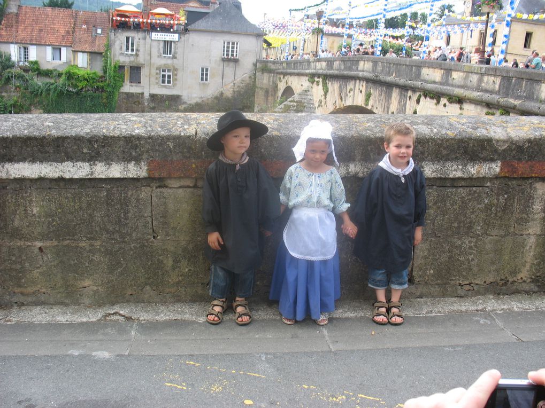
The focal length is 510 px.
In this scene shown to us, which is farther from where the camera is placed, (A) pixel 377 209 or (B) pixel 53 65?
(B) pixel 53 65

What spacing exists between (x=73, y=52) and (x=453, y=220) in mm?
53480

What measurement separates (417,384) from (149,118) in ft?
7.63

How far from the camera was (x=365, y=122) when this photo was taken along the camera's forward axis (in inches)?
143

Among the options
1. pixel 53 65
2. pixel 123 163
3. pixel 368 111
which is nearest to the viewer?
pixel 123 163

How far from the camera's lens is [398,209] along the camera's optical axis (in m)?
3.37

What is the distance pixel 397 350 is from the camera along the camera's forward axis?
3087 mm

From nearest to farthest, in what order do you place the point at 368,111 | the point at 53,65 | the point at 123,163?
the point at 123,163 → the point at 368,111 → the point at 53,65

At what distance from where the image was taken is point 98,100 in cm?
4466

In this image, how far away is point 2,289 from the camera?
3.39m

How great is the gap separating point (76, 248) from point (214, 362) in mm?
1249

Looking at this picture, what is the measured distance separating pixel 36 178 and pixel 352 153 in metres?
2.06

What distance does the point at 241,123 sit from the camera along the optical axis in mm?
3113

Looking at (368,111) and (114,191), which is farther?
(368,111)

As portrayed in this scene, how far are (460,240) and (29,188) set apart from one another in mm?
3009

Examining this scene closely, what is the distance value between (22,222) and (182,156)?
3.65 ft

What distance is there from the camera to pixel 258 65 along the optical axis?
152ft

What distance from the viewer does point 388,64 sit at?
1748cm

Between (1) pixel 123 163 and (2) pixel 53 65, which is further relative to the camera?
(2) pixel 53 65

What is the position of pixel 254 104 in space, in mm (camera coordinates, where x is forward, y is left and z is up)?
(46407, 1615, 9126)

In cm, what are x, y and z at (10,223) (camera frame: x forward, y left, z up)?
(327, 169, -13)

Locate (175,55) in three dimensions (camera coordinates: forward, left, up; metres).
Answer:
(46.82, 8.94, 13.75)

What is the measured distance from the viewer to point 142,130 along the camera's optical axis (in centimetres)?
323
